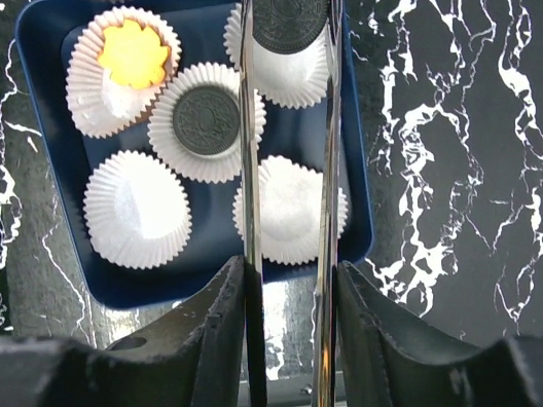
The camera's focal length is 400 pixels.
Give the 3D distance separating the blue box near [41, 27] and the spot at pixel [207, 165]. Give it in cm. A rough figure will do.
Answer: 12 centimetres
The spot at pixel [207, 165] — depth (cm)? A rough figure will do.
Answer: 27 centimetres
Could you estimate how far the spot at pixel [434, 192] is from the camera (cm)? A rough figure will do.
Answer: 31 centimetres
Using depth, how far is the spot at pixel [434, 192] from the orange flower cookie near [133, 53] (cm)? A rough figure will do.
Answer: 24 centimetres
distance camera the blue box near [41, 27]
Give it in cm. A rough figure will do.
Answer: 24 centimetres
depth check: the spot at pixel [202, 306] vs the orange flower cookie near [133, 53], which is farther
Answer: The orange flower cookie near [133, 53]
